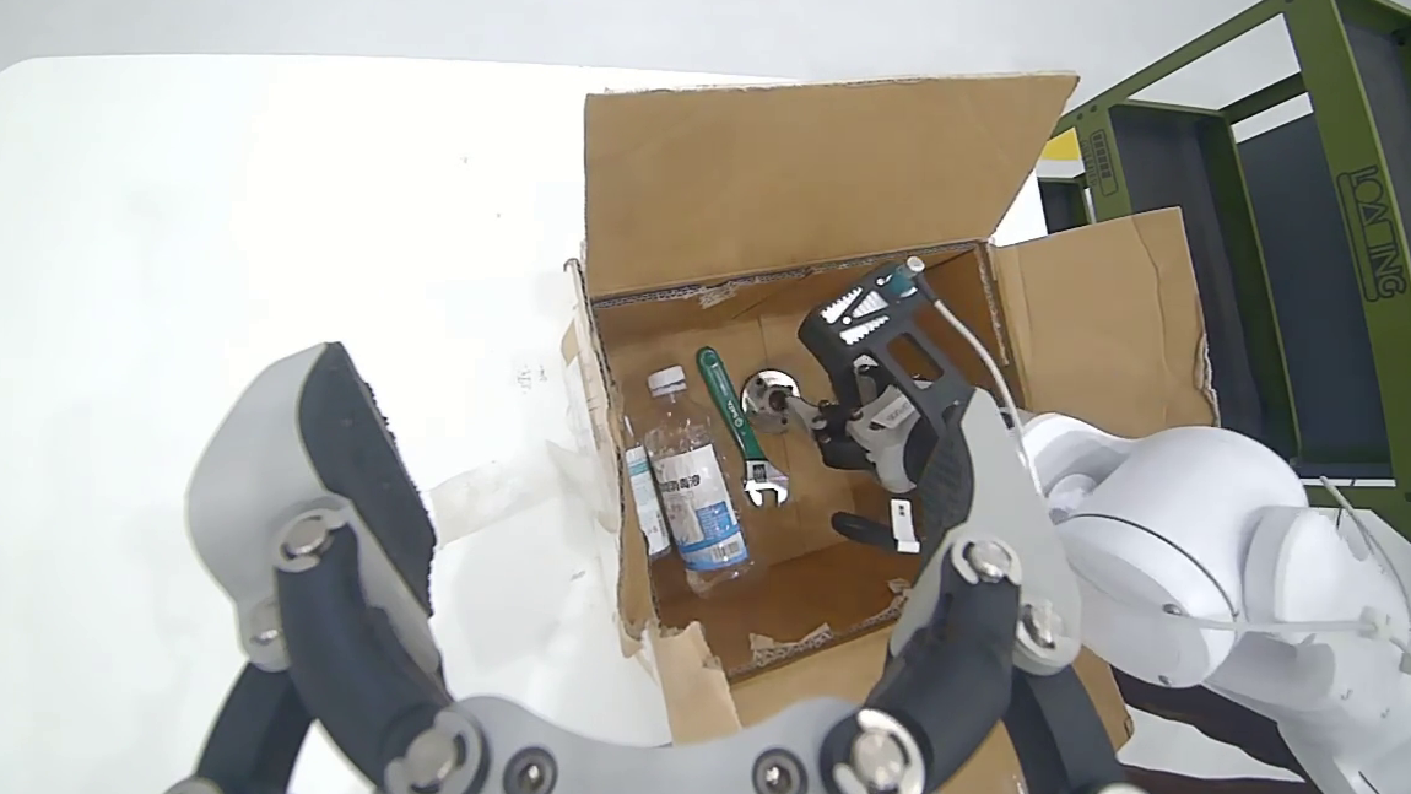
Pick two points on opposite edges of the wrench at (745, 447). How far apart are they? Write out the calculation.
Physical size ≈ 14.8 cm
Edges: (696, 359), (777, 504)
Size in the image = √((777 − 696)² + (504 − 359)²) = 166 px
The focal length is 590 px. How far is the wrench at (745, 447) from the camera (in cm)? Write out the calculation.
Depth = focal length × physical size ÷ size in the image = 590 × 14.8 ÷ 166 = 52.6 cm
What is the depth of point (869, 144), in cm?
32.6
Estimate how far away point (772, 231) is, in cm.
35.1
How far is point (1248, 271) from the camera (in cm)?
101.0
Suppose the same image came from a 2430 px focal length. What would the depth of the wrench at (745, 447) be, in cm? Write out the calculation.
Depth = focal length × physical size ÷ size in the image = 2430 × 14.8 ÷ 166 = 216.7 cm
